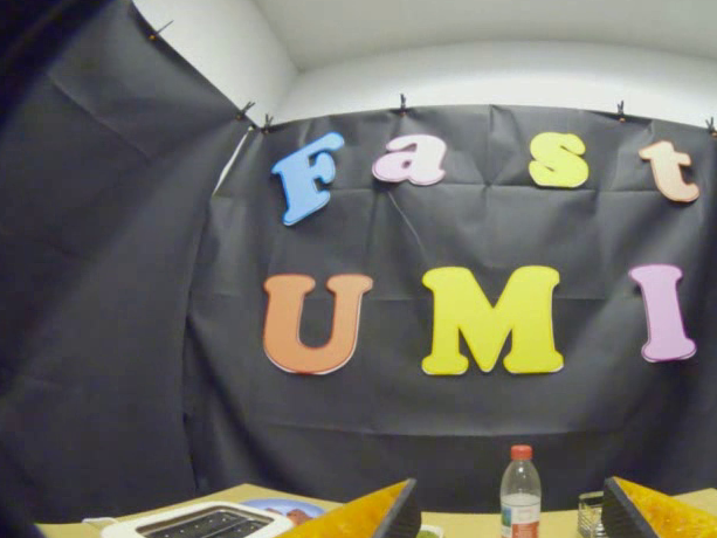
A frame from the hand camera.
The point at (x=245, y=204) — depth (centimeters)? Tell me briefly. The range from the camera to the point at (x=245, y=204) is 122.0 cm.
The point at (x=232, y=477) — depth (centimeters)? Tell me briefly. The range from the camera to the point at (x=232, y=477) is 87.8 cm.
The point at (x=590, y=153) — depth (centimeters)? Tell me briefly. The range from the camera to the point at (x=590, y=153) is 100.7 cm.
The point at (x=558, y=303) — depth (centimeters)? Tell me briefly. The range from the camera to the point at (x=558, y=303) is 86.4 cm.
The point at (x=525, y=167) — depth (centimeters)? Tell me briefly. The range from the camera to the point at (x=525, y=167) is 104.7 cm.
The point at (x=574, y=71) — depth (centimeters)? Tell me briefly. The range from the camera to the point at (x=574, y=71) is 129.0 cm.
